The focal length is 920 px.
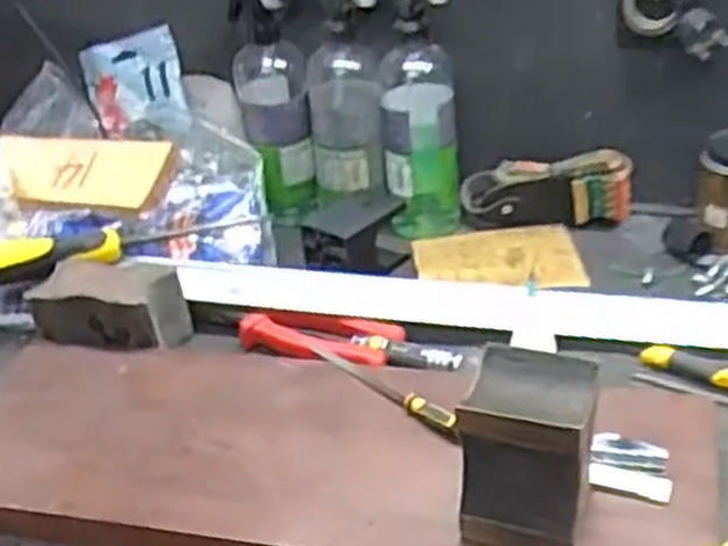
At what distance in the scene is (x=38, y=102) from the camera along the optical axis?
0.918 m

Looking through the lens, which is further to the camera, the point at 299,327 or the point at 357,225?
the point at 357,225

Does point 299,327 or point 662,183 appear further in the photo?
point 662,183

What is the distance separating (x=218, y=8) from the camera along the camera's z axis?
896mm

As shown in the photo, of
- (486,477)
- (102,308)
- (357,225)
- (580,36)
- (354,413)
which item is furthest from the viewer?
(580,36)

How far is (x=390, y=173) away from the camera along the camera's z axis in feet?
2.777

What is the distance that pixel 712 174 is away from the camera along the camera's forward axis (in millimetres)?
784

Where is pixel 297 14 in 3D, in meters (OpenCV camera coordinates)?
(-0.059, -0.230, 0.837)

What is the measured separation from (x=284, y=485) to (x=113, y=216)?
36.0 cm

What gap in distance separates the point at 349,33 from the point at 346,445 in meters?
0.392

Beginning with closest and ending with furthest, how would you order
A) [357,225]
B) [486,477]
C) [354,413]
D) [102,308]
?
[486,477] < [354,413] < [102,308] < [357,225]

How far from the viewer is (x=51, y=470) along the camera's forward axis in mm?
586

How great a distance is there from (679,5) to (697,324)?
0.251 meters

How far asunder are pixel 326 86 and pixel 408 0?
0.353 feet

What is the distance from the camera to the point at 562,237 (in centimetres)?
81.7

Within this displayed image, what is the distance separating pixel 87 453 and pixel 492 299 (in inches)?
13.12

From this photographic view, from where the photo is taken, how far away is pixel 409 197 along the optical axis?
829mm

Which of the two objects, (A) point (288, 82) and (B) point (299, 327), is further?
(A) point (288, 82)

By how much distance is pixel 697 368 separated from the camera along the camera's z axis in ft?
2.092

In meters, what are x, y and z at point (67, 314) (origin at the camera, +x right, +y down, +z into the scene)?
(-0.226, 0.032, 0.708)

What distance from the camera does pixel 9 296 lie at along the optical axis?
785mm

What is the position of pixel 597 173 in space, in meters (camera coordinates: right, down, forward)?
(0.209, -0.089, 0.817)

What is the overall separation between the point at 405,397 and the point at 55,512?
0.748 ft
